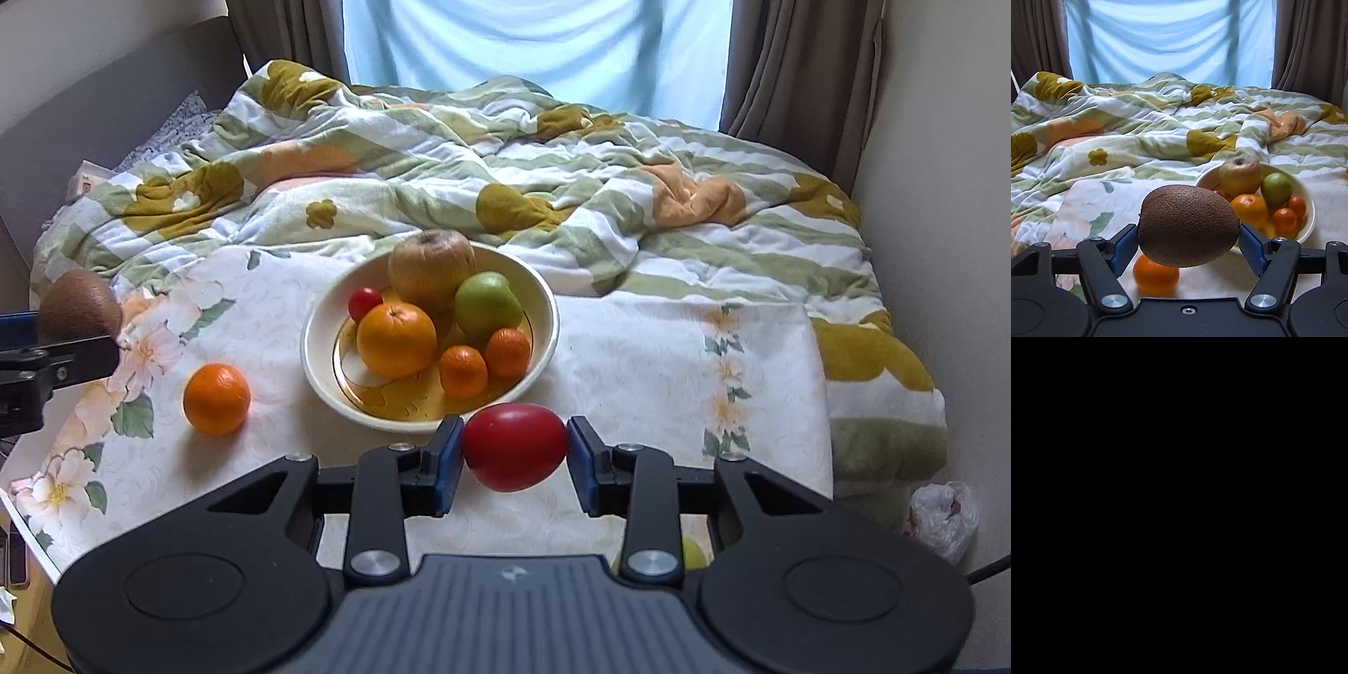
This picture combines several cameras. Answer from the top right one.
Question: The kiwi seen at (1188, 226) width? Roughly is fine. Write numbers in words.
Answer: five centimetres

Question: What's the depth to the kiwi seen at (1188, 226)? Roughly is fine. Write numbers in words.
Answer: twelve centimetres

